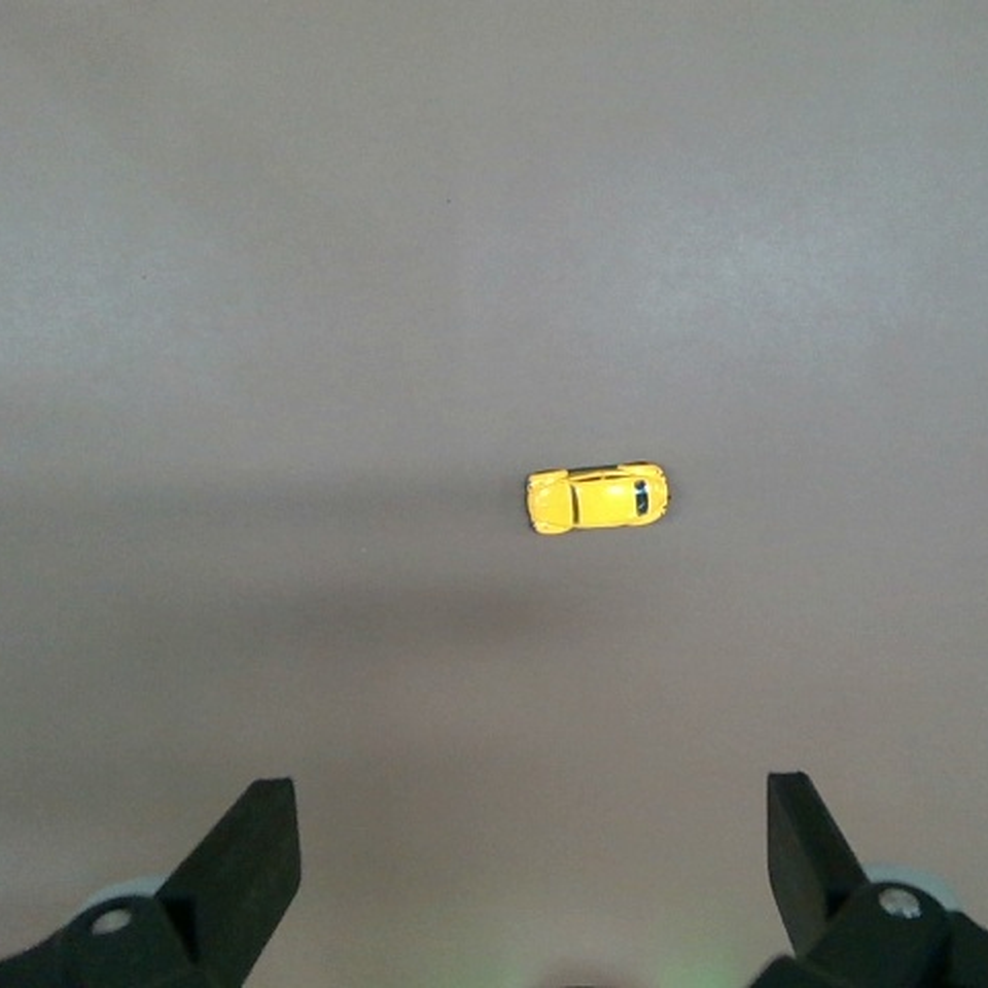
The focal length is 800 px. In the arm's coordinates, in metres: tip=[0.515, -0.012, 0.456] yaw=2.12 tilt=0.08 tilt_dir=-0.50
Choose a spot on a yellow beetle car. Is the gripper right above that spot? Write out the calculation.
Yellow beetle car: at (620, 495)
Where the gripper would land: (605, 489)
Offset right in the image ≈ 0.012 m
Offset up in the image ≈ -0.004 m
Image right, in the arm's axes = (cos(yaw), sin(yaw)) = (cos(2.12), sin(2.12)) = (-0.522, 0.853)
Image up, in the arm's axes = (-sin(yaw), cos(yaw)) = (-0.853, -0.522)
Move = offset right × image right + offset up × image up = 0.012 × (-0.522, 0.853) + (-0.004) × (-0.853, -0.522) = (-0.003, 0.012) m
Target = tip + move = (0.515, -0.012) + (-0.003, 0.012) = (0.512, 0.000) m
Length of the move = √((-0.003)² + 0.012²) = 0.012 m
Lined up (within 0.02 m)? 0.012 < 0.02, so yes
